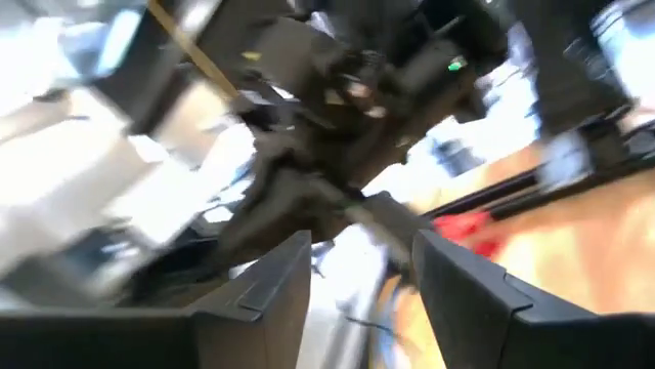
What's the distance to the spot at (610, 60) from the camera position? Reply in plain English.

It's about 0.38m away.

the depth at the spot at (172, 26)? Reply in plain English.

About 3.36m.

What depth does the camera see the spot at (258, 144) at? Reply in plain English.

Approximately 0.20m.

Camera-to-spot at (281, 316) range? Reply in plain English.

Its depth is about 0.06m.

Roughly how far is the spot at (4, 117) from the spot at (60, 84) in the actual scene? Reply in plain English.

Roughly 0.59m.

